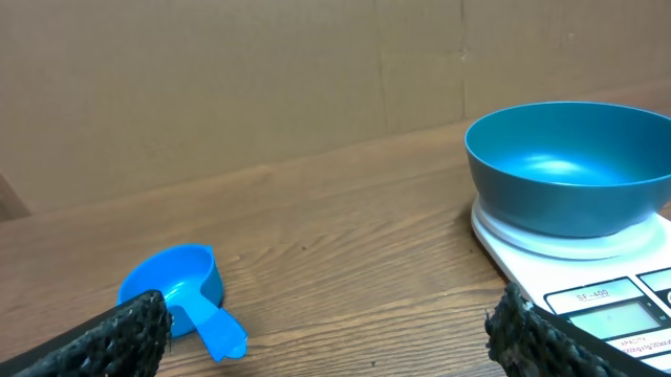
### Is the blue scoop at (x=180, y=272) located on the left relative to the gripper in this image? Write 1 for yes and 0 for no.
1

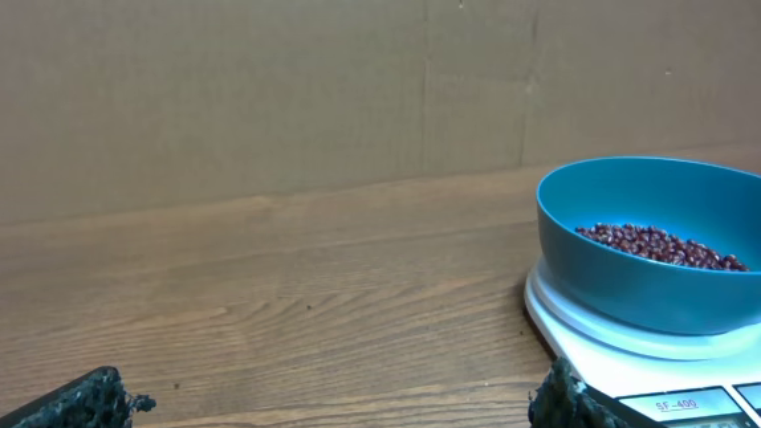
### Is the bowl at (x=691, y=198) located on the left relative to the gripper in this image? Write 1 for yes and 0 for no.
0

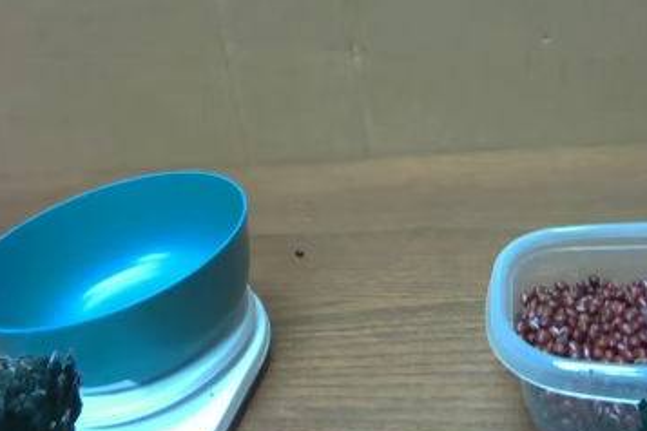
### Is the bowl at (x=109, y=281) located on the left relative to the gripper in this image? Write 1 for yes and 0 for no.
1

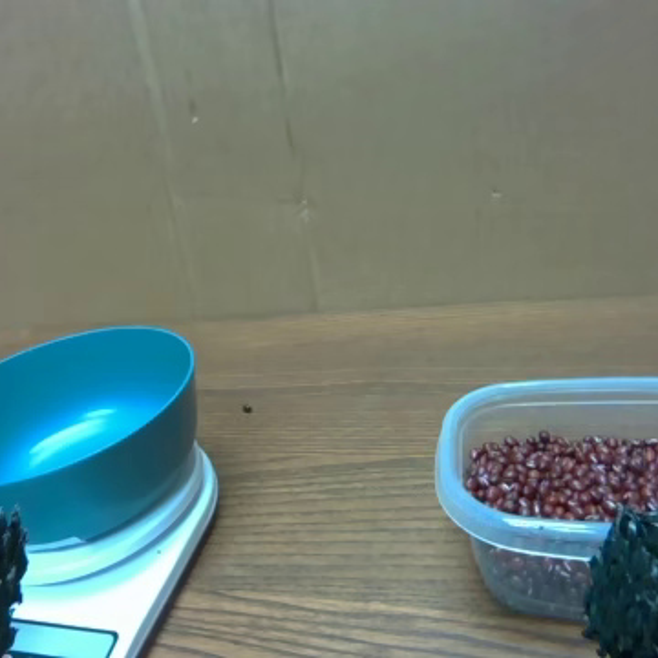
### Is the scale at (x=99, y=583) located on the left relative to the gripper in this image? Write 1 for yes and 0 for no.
1

